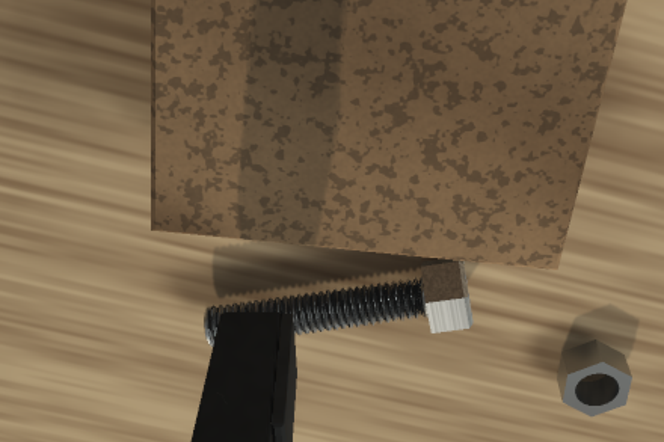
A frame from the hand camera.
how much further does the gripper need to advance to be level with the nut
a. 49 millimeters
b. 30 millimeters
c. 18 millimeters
b. 30 millimeters
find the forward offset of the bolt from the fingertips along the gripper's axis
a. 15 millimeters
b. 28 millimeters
b. 28 millimeters
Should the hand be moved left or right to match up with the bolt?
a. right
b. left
b. left
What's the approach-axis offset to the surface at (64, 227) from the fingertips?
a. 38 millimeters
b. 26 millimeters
a. 38 millimeters
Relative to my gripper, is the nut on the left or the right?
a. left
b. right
b. right
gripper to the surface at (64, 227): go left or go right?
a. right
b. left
b. left
